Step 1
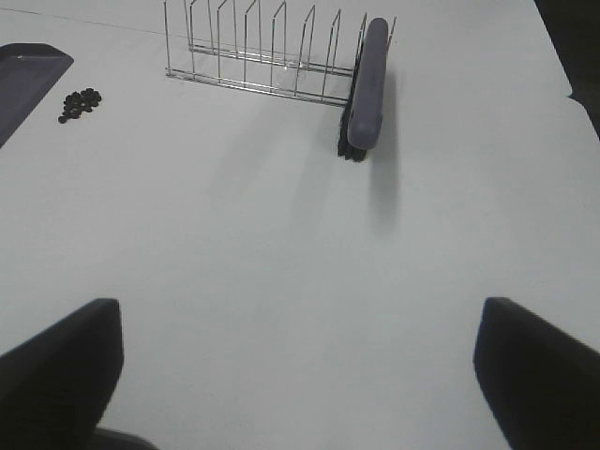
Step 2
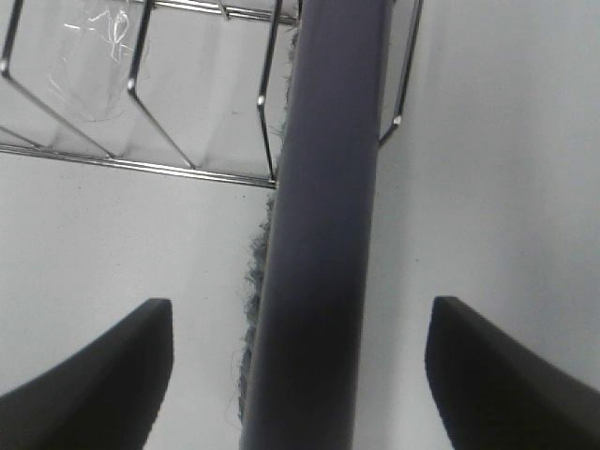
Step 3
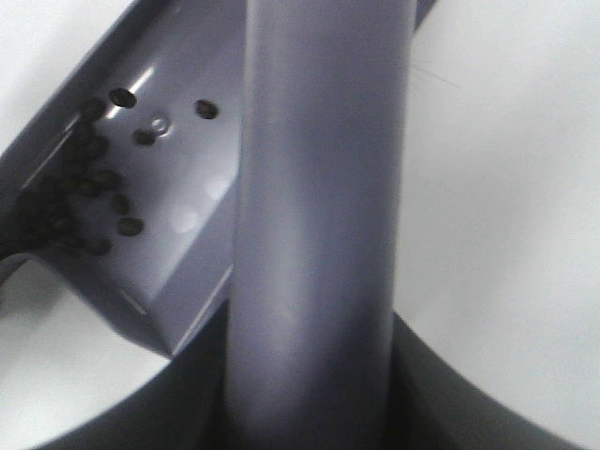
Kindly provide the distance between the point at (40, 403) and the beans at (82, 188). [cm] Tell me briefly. Close to 11.0cm.
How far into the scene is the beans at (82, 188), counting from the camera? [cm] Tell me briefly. Its depth is about 23.4cm.
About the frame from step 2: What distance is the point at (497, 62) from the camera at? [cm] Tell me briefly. Its depth is about 24.5cm.
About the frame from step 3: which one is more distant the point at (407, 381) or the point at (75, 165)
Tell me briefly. That would be the point at (75, 165).
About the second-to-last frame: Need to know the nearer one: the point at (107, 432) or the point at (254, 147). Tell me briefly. I'd say the point at (107, 432).
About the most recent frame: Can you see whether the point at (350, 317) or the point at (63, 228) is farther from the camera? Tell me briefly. Probably the point at (63, 228).
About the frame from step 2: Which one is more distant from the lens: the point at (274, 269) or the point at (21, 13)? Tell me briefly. The point at (21, 13) is deeper.
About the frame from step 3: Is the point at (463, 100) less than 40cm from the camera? yes
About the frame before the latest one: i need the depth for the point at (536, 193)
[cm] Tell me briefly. Roughly 24.1cm from the viewpoint.
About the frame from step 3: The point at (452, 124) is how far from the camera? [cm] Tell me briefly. Around 21.5cm.
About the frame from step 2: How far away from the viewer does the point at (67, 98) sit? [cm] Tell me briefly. 23.9cm, roughly.
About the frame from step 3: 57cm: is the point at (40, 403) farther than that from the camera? no
